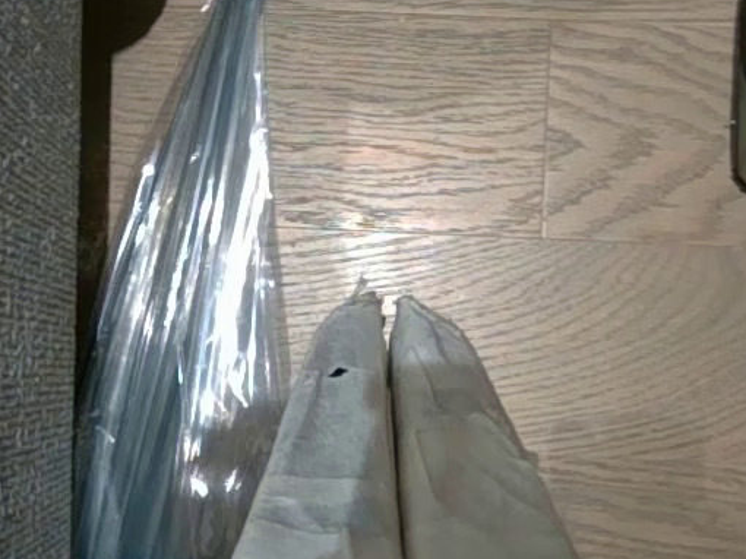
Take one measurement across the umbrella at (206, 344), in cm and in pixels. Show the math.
Real span ≈ 11.0 cm
Edges: (98, 322), (284, 361)
Span in pixels = √((284 − 98)² + (361 − 322)²) = 190 px
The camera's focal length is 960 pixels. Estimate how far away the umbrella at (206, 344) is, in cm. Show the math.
Distance = focal length × real span ÷ span in pixels = 960 × 11.0 ÷ 190 = 55.6 cm
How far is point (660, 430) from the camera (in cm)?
58.5
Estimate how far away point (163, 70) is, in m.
0.588
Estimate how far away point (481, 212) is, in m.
0.585
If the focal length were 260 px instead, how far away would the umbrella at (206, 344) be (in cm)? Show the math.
Distance = focal length × real span ÷ span in pixels = 260 × 11.0 ÷ 190 = 15.1 cm
